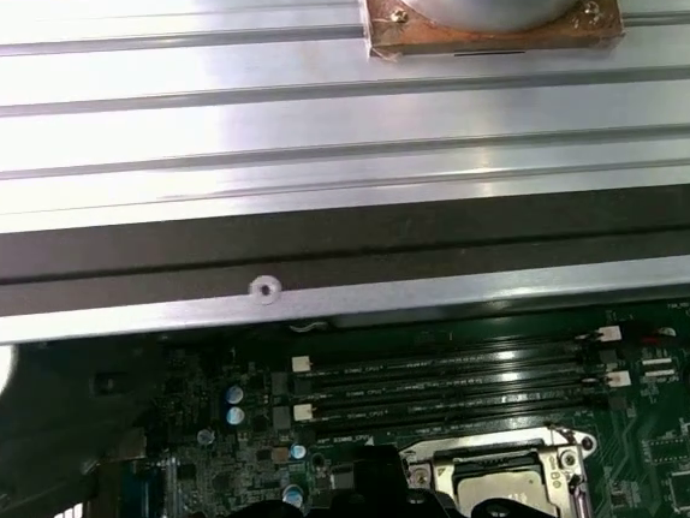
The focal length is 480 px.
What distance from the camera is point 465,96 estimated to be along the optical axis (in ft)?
0.929

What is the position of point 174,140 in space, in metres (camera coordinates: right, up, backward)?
(-0.095, 0.067, -0.270)

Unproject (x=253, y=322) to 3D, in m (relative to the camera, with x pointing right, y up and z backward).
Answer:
(-0.015, -0.011, -0.080)

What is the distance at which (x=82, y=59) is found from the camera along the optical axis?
0.916 ft

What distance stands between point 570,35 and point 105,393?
0.306 m

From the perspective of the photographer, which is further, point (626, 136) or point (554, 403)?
point (626, 136)

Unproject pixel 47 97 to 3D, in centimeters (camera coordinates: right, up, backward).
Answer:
(-16.8, 9.1, -27.2)

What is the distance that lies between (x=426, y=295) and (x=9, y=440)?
94mm

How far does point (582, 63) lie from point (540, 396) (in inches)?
8.11

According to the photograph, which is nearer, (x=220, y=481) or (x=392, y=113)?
(x=220, y=481)

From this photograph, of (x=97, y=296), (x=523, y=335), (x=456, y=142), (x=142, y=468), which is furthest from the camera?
(x=456, y=142)

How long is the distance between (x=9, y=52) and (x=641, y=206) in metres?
0.331

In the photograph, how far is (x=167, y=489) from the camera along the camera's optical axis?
207 millimetres

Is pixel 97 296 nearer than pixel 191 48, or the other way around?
pixel 97 296

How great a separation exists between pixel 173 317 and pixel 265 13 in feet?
0.875

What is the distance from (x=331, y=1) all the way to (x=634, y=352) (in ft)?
0.865

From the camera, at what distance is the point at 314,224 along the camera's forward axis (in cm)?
8.2

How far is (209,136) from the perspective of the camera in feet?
0.891

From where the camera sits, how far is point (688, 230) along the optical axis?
0.085 metres

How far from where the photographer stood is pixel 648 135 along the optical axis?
0.921ft

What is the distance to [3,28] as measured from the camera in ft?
0.922

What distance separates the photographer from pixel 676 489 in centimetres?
21.4

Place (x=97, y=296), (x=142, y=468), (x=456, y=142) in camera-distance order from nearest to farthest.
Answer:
(x=97, y=296), (x=142, y=468), (x=456, y=142)
